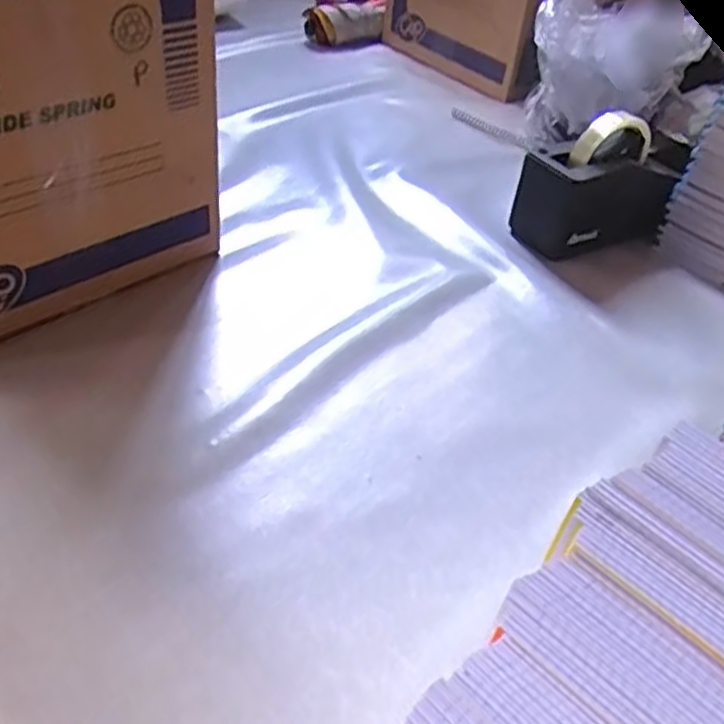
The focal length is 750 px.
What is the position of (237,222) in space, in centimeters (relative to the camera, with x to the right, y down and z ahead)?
(-12.4, -13.9, 74.5)

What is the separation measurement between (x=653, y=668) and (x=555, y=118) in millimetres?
703

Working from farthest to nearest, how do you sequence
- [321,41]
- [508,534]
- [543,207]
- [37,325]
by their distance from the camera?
1. [321,41]
2. [543,207]
3. [37,325]
4. [508,534]

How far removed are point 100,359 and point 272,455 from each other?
174 mm

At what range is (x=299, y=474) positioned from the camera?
19.81 inches

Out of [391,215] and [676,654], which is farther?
[391,215]

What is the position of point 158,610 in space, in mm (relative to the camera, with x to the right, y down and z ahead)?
(-115, 141, 422)

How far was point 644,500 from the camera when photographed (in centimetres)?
41.7

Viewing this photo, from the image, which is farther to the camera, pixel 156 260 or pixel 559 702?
pixel 156 260

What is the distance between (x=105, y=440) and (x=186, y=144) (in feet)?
0.814

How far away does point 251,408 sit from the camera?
1.881 ft

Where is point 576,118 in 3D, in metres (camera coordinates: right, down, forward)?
(0.245, -0.278, 0.854)

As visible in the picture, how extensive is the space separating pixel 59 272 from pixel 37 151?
10.3cm

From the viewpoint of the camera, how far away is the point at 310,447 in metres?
0.520

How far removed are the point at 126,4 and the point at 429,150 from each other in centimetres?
47.1

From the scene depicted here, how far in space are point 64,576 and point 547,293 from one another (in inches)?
18.60

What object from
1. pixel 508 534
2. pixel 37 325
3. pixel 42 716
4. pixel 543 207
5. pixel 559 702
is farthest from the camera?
pixel 543 207

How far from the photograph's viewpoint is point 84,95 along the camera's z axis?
1.702 feet

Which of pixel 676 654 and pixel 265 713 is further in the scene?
pixel 265 713

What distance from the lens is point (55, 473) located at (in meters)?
0.497

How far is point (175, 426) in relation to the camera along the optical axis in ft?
1.762

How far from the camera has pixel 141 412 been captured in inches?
21.59

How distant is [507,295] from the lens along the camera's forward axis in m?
0.685
